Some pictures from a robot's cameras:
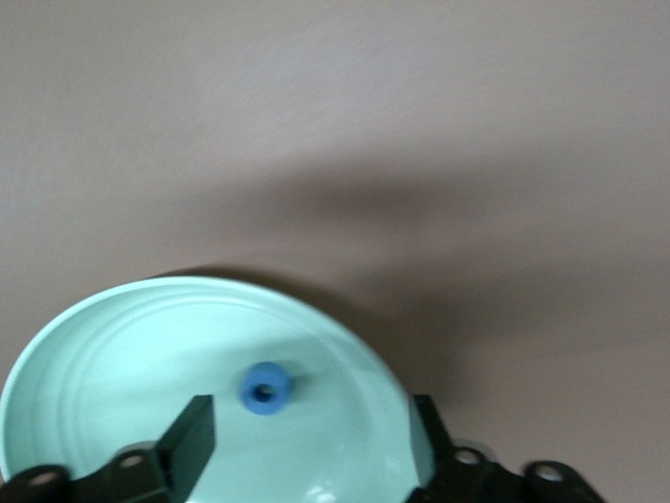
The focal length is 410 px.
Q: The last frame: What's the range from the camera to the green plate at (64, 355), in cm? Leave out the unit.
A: 18.1
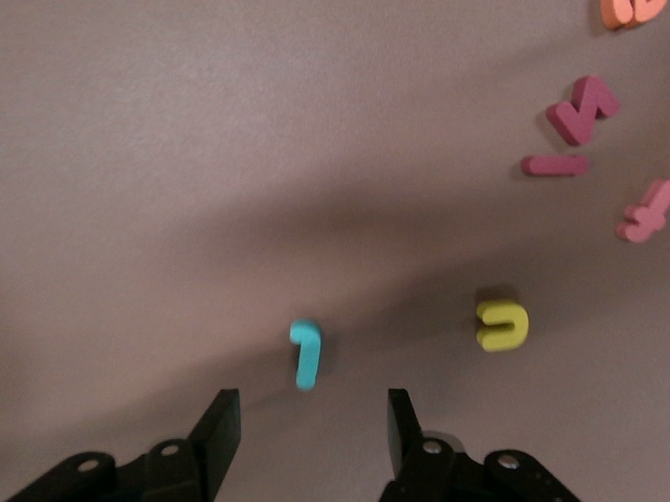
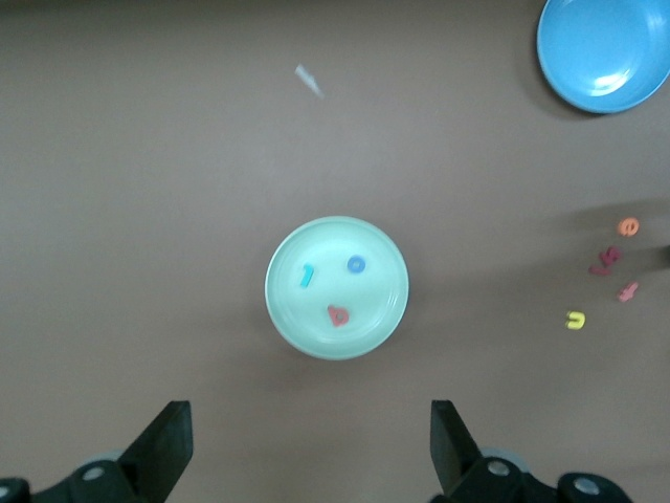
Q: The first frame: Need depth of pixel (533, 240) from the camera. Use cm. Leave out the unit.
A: 17.7
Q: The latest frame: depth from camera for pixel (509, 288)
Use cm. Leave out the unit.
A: 59.6
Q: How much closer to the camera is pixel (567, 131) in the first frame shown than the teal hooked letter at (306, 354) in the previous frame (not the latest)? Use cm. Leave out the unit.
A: 2.8
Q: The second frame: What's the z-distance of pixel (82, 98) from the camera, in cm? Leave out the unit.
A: 16.4
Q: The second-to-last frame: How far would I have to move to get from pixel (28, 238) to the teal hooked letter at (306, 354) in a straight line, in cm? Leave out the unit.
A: 13.2
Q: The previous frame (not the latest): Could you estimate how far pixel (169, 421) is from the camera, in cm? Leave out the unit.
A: 20.1
